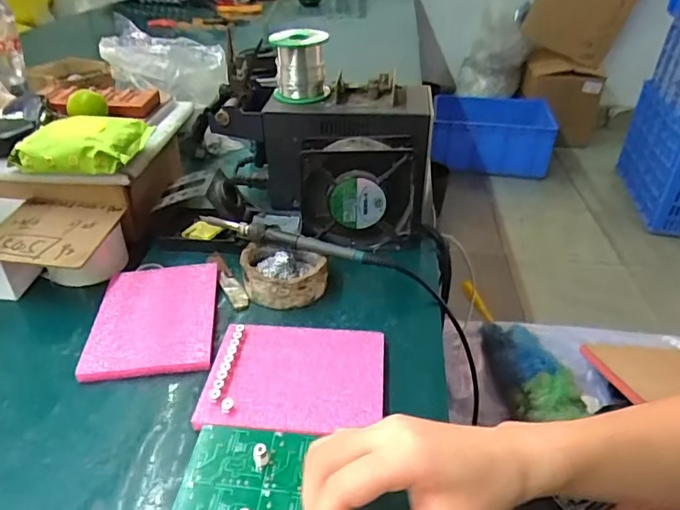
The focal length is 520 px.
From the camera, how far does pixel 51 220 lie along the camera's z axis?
0.54 m

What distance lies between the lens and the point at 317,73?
587 millimetres

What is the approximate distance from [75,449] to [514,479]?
299 mm

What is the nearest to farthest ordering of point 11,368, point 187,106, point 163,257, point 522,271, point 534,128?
point 11,368
point 163,257
point 187,106
point 522,271
point 534,128

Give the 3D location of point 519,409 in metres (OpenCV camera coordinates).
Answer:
(0.276, 0.239, 0.815)

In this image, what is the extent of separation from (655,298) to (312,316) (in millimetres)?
1800

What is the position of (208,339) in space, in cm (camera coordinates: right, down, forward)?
(-11.5, 7.4, 44.9)

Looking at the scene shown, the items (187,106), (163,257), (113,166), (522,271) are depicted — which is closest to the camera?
(113,166)

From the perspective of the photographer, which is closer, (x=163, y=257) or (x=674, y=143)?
(x=163, y=257)

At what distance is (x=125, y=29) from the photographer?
81.6 centimetres

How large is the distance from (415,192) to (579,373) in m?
0.57

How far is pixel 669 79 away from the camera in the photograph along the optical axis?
2.29 metres

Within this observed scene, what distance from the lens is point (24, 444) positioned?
1.223 feet

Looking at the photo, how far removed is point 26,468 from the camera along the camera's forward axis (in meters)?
0.35

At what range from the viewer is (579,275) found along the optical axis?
1.88 meters

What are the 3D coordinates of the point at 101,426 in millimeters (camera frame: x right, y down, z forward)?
(-181, 130, 386)

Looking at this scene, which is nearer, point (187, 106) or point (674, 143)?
point (187, 106)

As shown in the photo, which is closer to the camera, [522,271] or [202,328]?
[202,328]

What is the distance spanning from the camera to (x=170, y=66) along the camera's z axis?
29.18 inches

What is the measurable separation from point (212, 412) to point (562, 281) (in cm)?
169.8

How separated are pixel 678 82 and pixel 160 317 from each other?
250.3cm

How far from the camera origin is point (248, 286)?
50.4cm

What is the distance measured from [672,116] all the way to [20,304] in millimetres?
2495
